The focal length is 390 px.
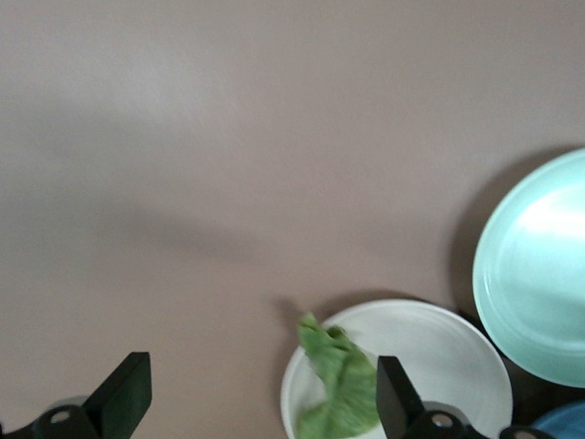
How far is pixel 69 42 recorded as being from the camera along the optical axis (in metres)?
0.33

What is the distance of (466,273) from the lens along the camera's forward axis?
13.16 inches

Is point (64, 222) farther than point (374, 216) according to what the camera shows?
Yes

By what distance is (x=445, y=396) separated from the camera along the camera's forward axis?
0.34m

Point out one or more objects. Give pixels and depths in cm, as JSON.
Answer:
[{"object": "mint plate", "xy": [543, 266], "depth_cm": 32.1}, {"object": "lettuce", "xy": [340, 393], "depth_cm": 34.4}]

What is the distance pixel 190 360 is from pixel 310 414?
0.411ft

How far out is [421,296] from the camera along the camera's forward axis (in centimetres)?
34.0

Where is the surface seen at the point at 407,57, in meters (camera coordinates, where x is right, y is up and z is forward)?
(0.092, 0.131, 0.313)

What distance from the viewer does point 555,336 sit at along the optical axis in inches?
12.81

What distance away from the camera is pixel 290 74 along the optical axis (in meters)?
0.32

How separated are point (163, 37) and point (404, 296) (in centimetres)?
30.7

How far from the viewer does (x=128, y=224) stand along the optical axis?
1.160 feet

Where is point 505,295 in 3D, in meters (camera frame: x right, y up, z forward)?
(0.179, -0.064, 0.322)

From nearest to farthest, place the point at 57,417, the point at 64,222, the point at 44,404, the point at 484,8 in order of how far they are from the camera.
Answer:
1. the point at 57,417
2. the point at 484,8
3. the point at 64,222
4. the point at 44,404

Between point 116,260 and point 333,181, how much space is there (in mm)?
216

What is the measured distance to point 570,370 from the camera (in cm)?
31.8

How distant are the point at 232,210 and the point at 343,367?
0.555 feet

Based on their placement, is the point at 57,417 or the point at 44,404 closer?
the point at 57,417
